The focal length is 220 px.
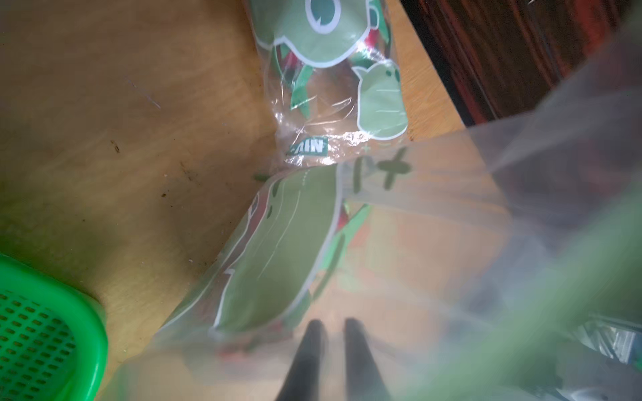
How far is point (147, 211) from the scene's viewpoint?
0.260 metres

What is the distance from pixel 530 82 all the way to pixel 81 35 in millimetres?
658

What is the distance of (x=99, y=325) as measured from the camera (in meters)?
0.168

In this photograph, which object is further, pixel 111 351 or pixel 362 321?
pixel 111 351

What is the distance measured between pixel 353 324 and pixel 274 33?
27.6cm

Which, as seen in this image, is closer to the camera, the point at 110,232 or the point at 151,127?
the point at 110,232

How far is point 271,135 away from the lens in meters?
0.322

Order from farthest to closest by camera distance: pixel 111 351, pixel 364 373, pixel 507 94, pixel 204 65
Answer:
pixel 507 94 → pixel 204 65 → pixel 111 351 → pixel 364 373

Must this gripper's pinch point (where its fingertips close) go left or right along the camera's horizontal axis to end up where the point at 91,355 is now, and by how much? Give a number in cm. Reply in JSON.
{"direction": "left", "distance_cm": 17.2}

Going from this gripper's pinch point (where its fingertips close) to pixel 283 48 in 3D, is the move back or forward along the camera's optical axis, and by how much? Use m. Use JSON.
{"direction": "forward", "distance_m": 0.150}

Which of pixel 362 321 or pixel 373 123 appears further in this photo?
pixel 373 123

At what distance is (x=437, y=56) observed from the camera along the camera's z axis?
49.4 centimetres

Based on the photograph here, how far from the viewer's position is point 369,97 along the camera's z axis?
300 mm

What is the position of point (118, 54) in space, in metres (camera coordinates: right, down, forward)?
(-0.245, -0.161, 0.261)

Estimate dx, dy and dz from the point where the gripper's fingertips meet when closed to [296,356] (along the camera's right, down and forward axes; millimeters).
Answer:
(-22, 44, 52)

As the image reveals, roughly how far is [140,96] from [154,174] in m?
0.089

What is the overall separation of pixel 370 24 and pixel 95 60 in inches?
12.65

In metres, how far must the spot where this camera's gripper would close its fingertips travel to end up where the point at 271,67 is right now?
0.259

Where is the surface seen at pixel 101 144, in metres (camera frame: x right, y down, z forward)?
(-0.252, -0.060, 0.248)

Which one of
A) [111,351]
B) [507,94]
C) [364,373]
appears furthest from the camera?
[507,94]

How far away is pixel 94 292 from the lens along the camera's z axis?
0.236m

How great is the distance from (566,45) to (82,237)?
693 mm

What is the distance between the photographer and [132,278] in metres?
0.250

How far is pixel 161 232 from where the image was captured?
263 mm

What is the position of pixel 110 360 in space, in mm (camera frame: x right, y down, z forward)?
(-231, 155, 237)

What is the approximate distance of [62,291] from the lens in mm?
160

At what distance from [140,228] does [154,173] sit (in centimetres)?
6.1
